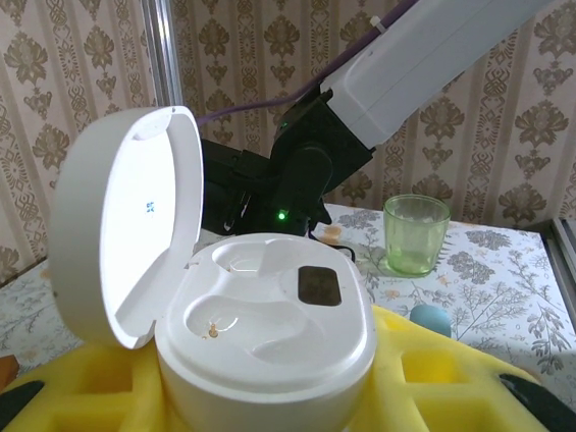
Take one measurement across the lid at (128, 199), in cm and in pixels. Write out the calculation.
True size ≈ 3.7 cm
Endpoints: (107, 343), (142, 109)
Size in pixels = √((142 − 107)² + (343 − 109)²) = 237 px
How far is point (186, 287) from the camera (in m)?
0.08
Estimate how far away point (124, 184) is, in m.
0.07
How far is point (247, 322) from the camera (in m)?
0.07
